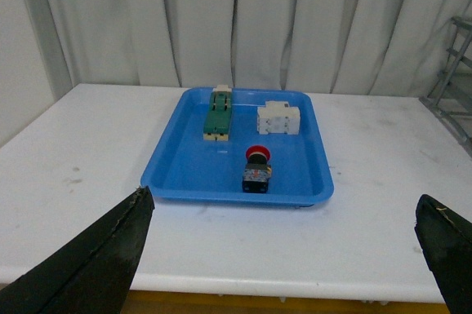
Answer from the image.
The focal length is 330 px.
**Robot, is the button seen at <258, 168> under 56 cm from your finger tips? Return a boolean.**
true

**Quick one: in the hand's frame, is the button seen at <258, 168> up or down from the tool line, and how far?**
down 22.3 cm

